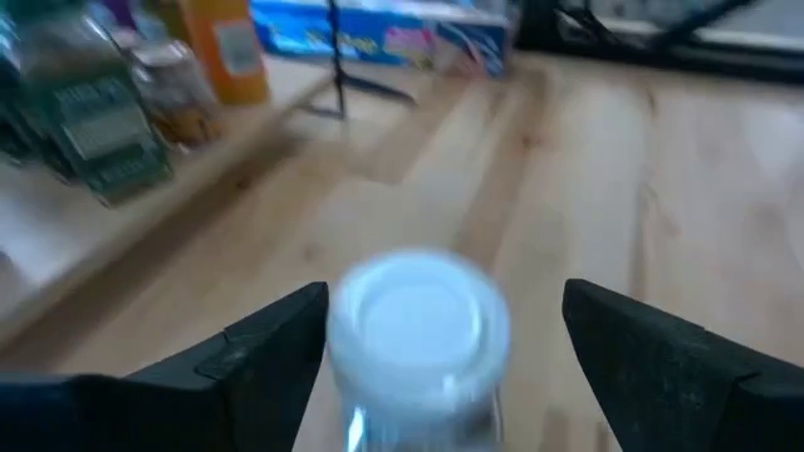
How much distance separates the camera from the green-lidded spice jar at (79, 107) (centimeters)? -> Approximately 19.2 centimeters
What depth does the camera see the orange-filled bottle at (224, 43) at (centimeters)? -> Approximately 28.3 centimeters
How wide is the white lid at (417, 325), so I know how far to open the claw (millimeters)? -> Approximately 43 millimeters
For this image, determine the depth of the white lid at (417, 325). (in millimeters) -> Approximately 98 millimeters
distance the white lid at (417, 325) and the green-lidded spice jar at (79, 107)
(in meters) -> Approximately 0.201 meters
